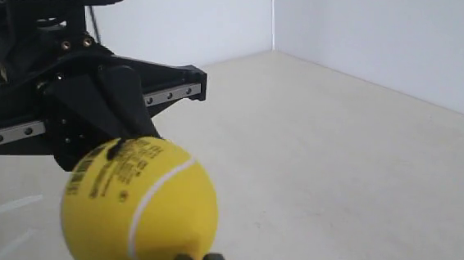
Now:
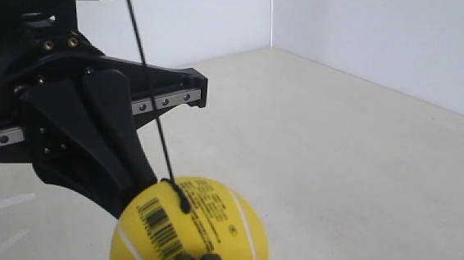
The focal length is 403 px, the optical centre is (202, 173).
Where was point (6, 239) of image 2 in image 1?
[15, 238]
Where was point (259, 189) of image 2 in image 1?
[258, 187]
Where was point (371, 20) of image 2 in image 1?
[369, 22]
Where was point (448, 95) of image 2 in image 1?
[445, 93]
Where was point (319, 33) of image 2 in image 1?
[318, 35]
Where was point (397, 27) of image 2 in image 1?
[393, 28]
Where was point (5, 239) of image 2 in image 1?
[14, 237]
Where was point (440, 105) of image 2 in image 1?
[437, 104]
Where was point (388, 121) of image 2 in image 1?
[385, 120]
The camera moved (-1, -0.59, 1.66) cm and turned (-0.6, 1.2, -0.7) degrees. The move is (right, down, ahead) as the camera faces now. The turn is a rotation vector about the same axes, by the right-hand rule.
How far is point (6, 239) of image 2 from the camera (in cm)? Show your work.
In image 1: (15, 238)
Lens distortion: small
With the camera's turn undone = (15, 238) rotated by (0.6, -1.2, 0.7) degrees = (4, 232)
Disparity in y = 232 − 239 = -7 px, too small to triangulate
Depth ≈ 45.2 cm
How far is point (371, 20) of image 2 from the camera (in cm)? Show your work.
In image 1: (369, 22)
Lens distortion: small
With the camera's turn undone = (369, 22) rotated by (0.6, -1.2, 0.7) degrees = (362, 20)
Disparity in x = 362 − 371 = -9 px, too small to triangulate
Depth ≈ 70.6 cm
